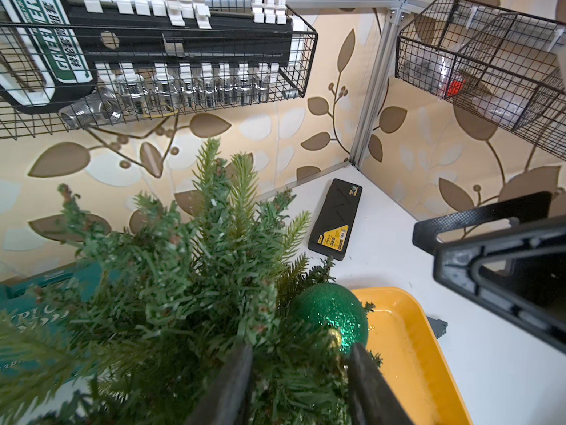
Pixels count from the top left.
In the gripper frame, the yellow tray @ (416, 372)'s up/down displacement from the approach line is 32.9 centimeters down.
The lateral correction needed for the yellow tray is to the right.
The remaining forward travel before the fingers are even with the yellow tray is 20.3 centimeters.
